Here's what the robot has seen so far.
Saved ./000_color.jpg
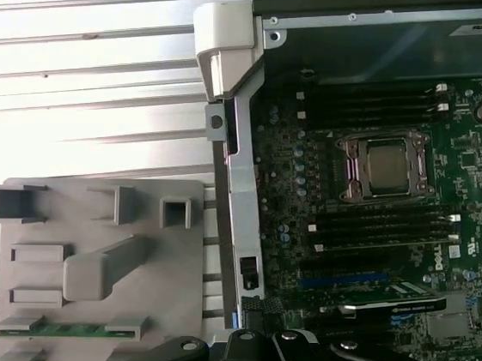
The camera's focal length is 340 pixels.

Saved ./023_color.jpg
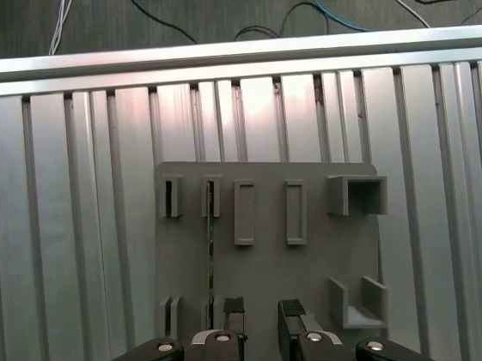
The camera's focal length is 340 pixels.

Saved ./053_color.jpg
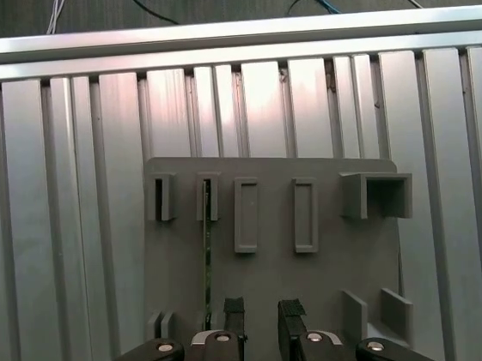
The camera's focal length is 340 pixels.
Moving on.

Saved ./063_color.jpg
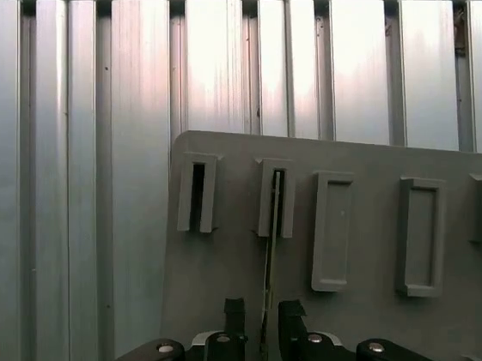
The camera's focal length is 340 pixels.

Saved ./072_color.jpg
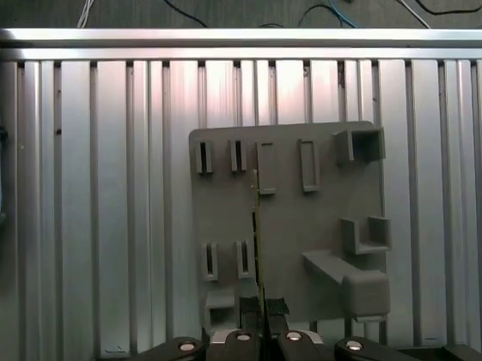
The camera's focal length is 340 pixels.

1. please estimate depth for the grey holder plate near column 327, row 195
37.5cm
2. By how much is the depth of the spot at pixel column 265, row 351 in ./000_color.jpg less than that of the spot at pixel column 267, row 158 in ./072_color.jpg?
26.2cm
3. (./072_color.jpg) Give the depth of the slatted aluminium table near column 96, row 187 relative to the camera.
37.4cm
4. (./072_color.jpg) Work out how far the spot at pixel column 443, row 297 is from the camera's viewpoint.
38.3cm
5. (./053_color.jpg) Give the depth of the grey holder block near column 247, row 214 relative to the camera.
26.6cm
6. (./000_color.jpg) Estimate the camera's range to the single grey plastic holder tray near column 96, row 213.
36.3cm
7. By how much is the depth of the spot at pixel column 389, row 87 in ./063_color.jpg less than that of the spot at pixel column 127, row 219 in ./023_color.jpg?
12.8cm
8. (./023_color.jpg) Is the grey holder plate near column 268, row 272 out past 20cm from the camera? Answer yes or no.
yes
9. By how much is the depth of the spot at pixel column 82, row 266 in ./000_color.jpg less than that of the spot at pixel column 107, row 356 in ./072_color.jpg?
13.6cm
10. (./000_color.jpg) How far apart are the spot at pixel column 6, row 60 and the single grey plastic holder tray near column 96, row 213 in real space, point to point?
19.9cm
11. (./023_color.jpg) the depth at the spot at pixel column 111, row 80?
32.2cm
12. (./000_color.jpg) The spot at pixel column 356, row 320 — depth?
35.1cm
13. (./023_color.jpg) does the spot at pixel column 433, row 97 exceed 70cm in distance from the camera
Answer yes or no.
no
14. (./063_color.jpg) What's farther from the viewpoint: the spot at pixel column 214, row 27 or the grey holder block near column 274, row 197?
the spot at pixel column 214, row 27
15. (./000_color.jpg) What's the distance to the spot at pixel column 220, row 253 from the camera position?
35.5cm
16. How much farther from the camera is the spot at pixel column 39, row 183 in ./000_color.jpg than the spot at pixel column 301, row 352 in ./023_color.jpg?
26.2cm
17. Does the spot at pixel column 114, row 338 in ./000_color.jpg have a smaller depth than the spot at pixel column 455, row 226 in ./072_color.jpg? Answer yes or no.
yes
